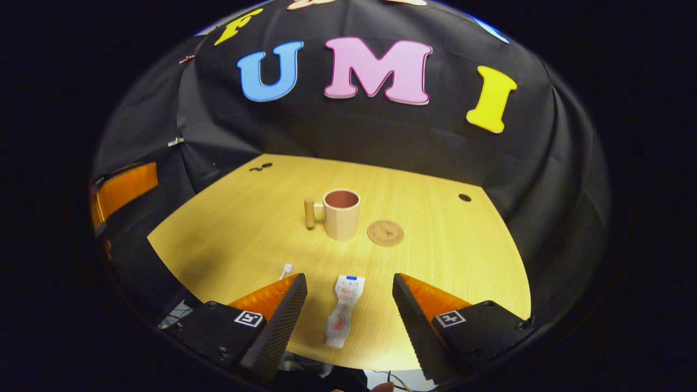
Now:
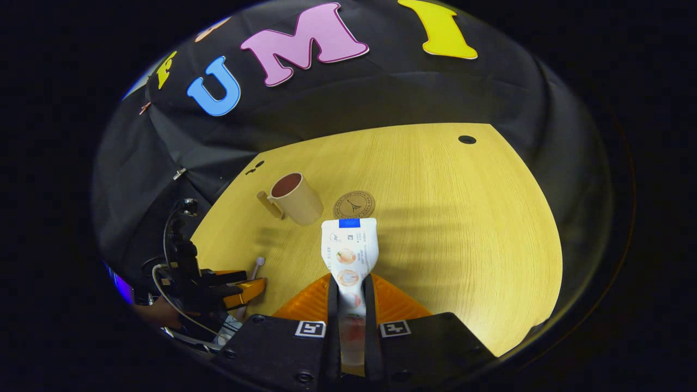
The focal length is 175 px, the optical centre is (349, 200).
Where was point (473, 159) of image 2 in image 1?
[470, 215]
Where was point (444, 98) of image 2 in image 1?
[457, 160]
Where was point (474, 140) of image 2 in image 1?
[469, 199]
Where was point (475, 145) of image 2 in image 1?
[470, 203]
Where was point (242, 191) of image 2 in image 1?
[247, 186]
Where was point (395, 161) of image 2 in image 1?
[413, 202]
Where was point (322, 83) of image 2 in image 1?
[372, 113]
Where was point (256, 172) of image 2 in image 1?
[263, 172]
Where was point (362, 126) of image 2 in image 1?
[382, 163]
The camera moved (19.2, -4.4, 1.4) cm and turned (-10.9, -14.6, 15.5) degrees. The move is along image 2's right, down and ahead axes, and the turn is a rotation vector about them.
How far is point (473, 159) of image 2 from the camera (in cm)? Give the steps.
Match in image 1: (470, 215)
Lens distortion: too large to triangulate
Estimated depth ~ 35.1 cm
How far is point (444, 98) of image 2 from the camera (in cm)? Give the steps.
Match in image 1: (457, 160)
Lens distortion: too large to triangulate
Estimated depth ~ 41.5 cm
